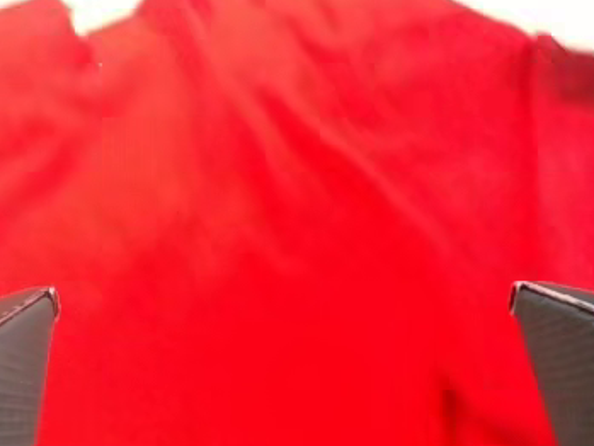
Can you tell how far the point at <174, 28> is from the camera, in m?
approx. 0.341 m
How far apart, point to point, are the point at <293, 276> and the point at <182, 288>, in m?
approx. 0.043 m
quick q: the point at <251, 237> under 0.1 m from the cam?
no
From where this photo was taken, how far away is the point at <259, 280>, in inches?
approx. 9.7 in
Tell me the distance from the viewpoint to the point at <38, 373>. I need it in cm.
approx. 9.4 cm
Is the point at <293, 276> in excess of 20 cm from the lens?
yes
